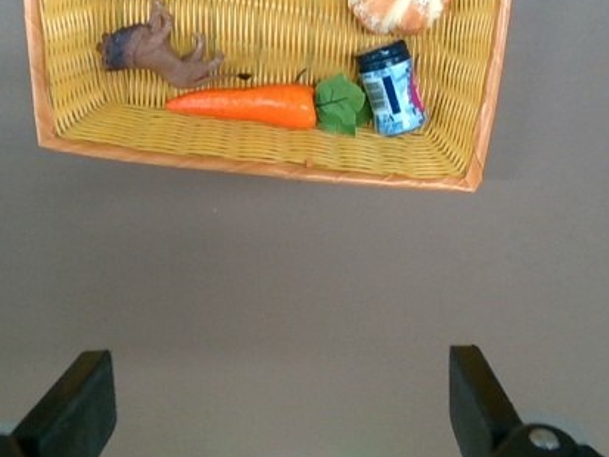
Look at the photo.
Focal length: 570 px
Are my finger tips less than 200 mm off from the croissant at (392, 2)? (Y/N)

N

What planar nudge makes the fingers point straight at the small can? No need to be exact.

Right by 69 mm; up by 90 mm

How far should you strafe to line up with the carrot? No need to be exact.

Left by 23 mm

Distance from the jaw tips to the small can along the approach axis? No need to be exact.

344 mm

Which direction, up or down in its own view, must the hand go to point right at the carrot?

Up

